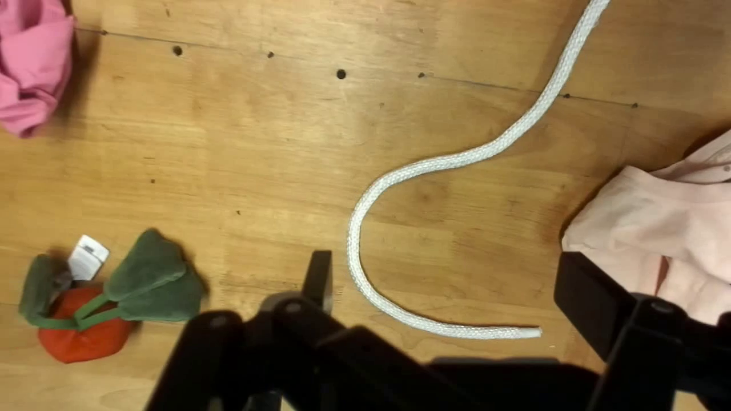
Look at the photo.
Input: how long is the small white label actually, not in the image
(Unit: centimetres)
Output: It's about 5 cm long.
